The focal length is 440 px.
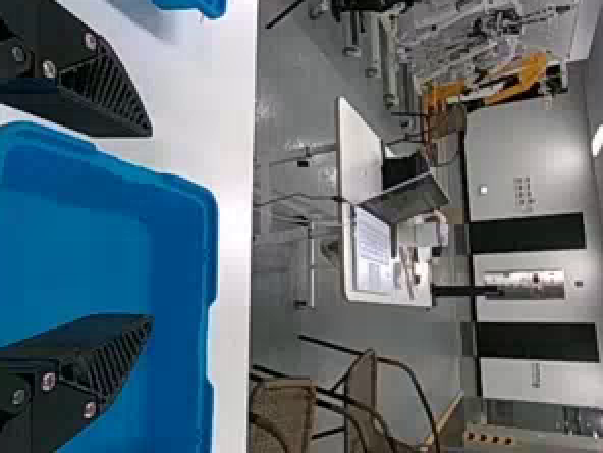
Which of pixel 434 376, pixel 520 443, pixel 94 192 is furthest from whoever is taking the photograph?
pixel 520 443

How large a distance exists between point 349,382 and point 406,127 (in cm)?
396.3

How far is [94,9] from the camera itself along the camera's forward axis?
450 millimetres

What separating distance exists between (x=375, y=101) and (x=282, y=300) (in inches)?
104.51

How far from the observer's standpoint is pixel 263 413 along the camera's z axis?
1265 mm

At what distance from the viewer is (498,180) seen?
9.077 meters

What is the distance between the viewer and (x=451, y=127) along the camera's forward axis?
4569 millimetres

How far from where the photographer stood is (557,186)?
8.654m

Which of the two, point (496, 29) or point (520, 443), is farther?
point (520, 443)

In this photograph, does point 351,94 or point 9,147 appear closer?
point 9,147

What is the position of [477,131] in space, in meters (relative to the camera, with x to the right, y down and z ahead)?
(3.661, -1.977, 9.176)

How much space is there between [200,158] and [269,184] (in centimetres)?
91.7

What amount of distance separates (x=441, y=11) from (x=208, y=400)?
539.5 centimetres

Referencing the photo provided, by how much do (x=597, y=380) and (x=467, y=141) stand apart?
5.262 m

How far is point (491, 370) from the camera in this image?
364.94 inches

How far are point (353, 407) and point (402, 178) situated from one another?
3.105 ft

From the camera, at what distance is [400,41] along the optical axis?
15.750 ft

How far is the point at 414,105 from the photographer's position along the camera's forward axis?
220.01 inches

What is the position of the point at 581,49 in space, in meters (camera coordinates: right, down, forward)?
(4.523, -2.855, 7.078)

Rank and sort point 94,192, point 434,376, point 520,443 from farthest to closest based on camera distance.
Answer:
point 520,443
point 434,376
point 94,192

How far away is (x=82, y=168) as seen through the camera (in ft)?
1.163

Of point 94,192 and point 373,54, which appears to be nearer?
point 94,192

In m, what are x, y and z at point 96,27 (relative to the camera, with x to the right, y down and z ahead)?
(-0.211, -0.205, 0.450)
